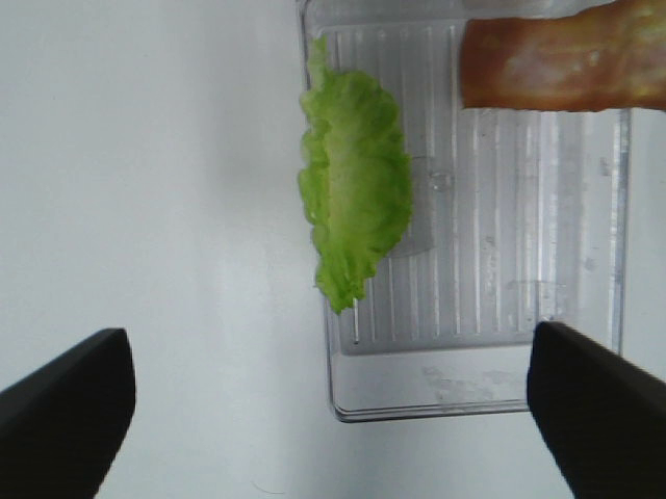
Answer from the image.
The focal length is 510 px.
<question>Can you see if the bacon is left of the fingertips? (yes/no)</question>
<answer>no</answer>
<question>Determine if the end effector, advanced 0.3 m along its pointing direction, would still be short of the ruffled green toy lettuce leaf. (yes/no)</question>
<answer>no</answer>
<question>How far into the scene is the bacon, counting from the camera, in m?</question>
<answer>0.224 m</answer>
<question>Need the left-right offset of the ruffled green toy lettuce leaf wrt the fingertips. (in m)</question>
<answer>0.014 m right</answer>
